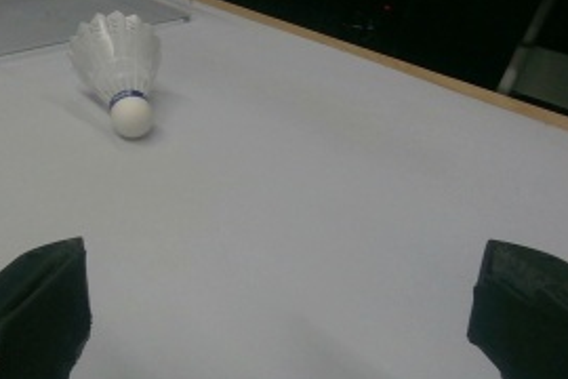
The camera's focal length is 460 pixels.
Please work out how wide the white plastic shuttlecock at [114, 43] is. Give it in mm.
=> 51 mm.
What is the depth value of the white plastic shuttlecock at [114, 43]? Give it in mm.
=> 292 mm.
